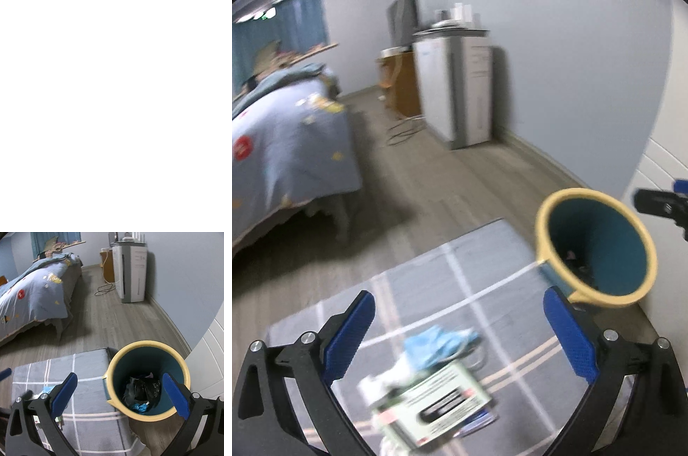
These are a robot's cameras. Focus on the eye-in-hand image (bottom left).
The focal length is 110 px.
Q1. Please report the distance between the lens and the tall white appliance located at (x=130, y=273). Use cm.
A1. 74.2

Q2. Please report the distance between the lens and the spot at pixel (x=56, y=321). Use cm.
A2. 70.7

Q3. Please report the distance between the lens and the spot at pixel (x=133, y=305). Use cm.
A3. 94.1

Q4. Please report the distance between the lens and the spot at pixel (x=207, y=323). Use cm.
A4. 34.5

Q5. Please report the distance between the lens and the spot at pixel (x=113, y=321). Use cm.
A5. 83.4

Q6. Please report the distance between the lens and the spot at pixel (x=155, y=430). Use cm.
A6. 34.9

